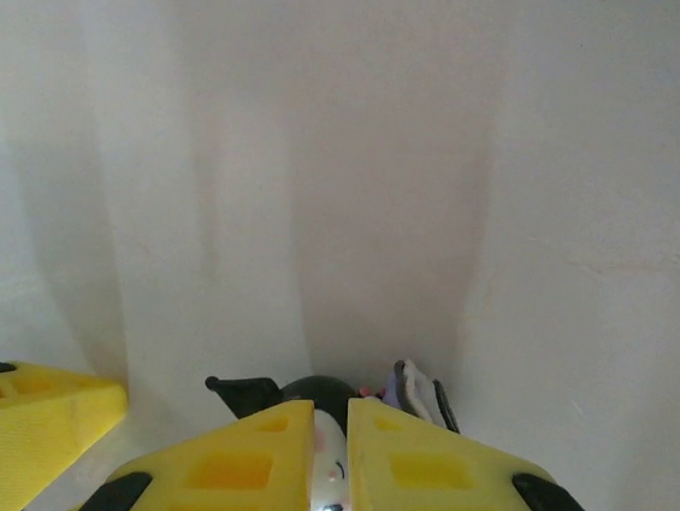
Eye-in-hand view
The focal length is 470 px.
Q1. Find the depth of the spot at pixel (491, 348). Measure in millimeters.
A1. 125 millimeters

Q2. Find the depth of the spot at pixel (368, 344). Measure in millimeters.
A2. 136 millimeters

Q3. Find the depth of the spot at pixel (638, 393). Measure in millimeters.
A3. 115 millimeters

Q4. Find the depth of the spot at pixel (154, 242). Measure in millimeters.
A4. 156 millimeters

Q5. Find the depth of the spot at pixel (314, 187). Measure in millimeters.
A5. 135 millimeters

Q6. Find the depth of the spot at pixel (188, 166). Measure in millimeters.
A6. 148 millimeters

